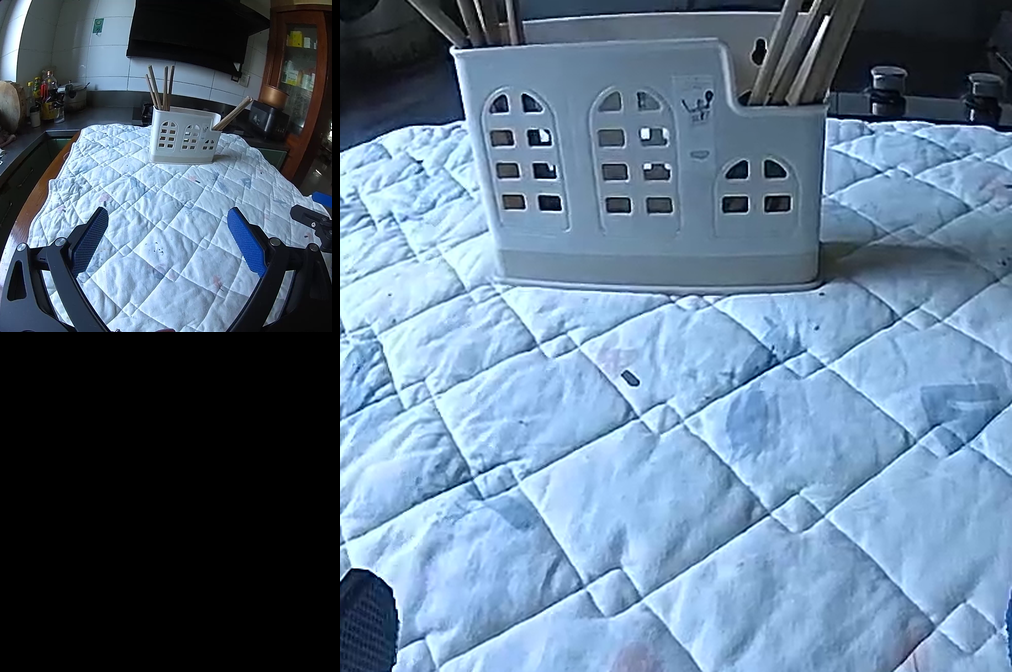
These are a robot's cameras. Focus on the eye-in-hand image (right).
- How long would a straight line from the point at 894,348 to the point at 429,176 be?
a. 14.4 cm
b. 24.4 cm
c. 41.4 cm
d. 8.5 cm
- c.
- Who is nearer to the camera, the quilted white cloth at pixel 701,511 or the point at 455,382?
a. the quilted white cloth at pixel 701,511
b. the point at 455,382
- a.
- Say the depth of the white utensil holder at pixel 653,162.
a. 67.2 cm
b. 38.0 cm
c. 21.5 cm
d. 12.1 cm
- b.
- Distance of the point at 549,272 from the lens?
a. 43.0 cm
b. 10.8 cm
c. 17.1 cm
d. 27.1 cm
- a.
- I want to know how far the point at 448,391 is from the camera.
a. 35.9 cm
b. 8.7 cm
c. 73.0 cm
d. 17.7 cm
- a.
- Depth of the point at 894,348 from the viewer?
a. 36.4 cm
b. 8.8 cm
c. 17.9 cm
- a.
